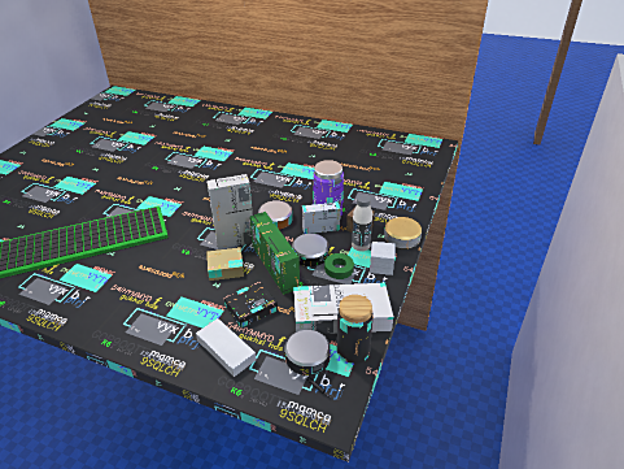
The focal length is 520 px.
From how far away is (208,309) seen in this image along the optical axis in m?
1.09

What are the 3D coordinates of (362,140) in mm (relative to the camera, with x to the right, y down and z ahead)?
(158, -292, 1632)

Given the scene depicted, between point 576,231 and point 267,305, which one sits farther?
point 576,231

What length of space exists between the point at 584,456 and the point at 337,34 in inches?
48.37

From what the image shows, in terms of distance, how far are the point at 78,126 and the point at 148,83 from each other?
0.33 m

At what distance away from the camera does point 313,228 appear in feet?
4.17

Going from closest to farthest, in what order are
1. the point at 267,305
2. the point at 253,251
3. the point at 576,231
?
the point at 267,305 < the point at 253,251 < the point at 576,231

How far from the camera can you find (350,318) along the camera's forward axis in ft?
2.98

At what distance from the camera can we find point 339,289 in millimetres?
1078

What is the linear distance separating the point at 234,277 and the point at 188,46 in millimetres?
995

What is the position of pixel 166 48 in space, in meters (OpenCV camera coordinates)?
(-0.517, -0.660, 1.807)

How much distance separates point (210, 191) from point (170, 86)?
0.95 metres

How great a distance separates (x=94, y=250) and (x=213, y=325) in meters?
0.40

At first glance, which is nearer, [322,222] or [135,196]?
[322,222]

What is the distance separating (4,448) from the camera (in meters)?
1.78

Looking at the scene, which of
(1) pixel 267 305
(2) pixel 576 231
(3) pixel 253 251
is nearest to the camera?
(1) pixel 267 305

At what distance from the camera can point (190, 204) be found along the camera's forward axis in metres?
1.38

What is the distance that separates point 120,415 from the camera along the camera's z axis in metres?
1.89

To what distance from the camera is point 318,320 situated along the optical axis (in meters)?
1.01

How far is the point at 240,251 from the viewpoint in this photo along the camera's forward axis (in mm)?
1186

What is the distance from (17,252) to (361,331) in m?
0.85

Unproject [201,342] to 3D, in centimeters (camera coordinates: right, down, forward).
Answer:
(-21.5, 21.0, 101.2)
